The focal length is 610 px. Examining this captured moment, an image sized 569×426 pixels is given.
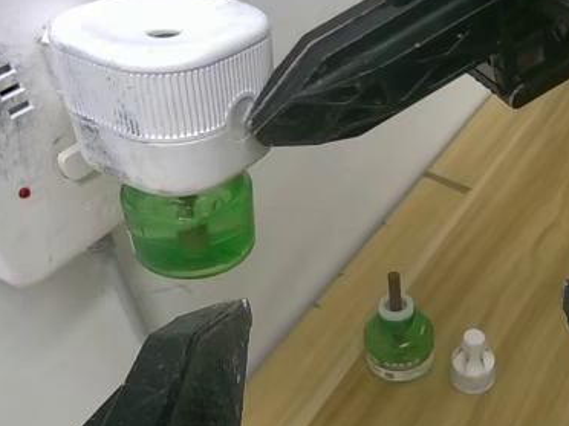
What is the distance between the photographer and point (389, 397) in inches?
14.59

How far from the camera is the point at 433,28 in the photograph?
15.7cm

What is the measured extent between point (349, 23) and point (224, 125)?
0.042 metres

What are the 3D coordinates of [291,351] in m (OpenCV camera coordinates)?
(0.005, 0.096, 0.415)

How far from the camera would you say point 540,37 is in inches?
6.54

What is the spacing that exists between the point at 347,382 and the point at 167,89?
10.93 inches

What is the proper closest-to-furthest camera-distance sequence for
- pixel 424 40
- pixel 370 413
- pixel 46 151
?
pixel 424 40, pixel 46 151, pixel 370 413

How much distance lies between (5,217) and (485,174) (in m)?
0.402

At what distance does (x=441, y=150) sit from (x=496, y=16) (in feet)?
1.433

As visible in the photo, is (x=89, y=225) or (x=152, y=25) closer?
(x=152, y=25)

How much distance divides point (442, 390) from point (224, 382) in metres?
0.310

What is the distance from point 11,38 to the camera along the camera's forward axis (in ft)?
0.627

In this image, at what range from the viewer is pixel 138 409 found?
69 mm

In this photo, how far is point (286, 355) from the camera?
41.4cm

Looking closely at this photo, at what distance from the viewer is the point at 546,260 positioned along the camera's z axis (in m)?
0.423

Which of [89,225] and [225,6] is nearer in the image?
[225,6]

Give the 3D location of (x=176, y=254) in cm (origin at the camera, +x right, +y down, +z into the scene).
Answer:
(-3.2, 1.3, 18.6)

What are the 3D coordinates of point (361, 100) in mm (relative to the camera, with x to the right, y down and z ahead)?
(21, -30, 163)

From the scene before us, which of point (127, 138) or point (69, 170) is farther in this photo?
point (69, 170)

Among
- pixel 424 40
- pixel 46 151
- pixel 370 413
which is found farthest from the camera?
pixel 370 413

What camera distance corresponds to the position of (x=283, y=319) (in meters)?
0.455

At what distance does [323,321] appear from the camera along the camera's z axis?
432mm

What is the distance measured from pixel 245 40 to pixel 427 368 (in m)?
0.274
